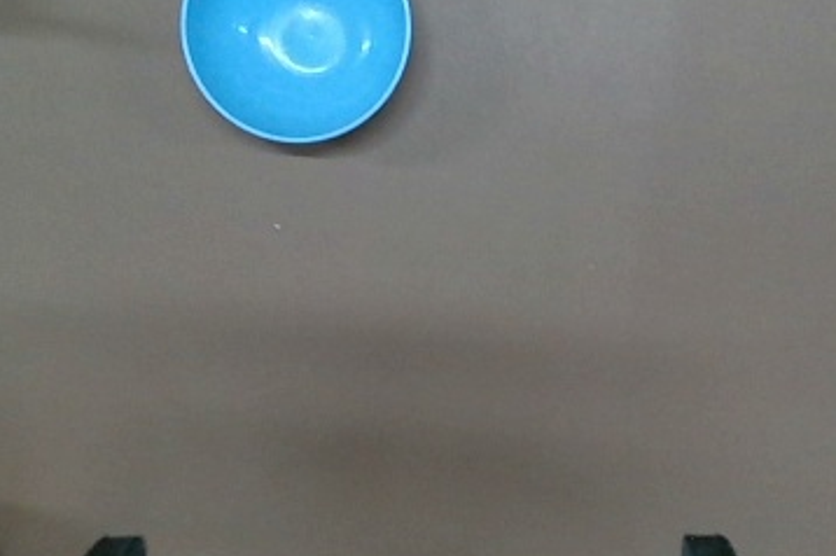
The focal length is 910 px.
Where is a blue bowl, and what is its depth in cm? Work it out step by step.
Location: (293, 5)
Edges: (183, 25), (409, 25)
Apparent size = 409 - 183 = 226 px
Real size ≈ 13.5 cm
Distance = focal length · real size / apparent size = 910 · 13.5 / 226 = 54.4 cm
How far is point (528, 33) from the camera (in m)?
0.583
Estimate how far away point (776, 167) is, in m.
0.592
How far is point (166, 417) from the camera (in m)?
0.603
